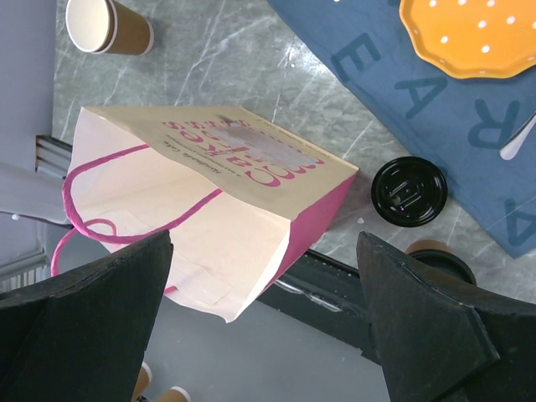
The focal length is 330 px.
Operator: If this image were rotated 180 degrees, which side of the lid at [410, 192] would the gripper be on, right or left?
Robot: right
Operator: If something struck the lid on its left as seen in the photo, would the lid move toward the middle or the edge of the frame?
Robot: the edge
